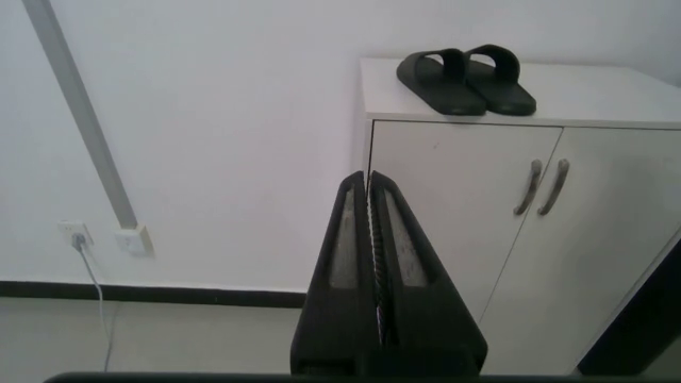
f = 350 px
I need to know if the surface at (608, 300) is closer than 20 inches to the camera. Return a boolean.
false
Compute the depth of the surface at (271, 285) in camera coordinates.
44.0 inches
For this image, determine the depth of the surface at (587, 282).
26.8 inches
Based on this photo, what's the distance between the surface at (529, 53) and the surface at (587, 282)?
19.6 inches
